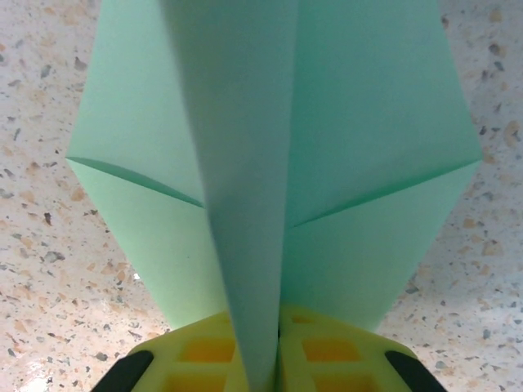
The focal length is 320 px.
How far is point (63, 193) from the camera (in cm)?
8.7
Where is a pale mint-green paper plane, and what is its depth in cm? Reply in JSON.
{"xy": [283, 113], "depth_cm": 7.7}
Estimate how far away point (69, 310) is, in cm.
9.9
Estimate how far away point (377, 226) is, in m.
0.083
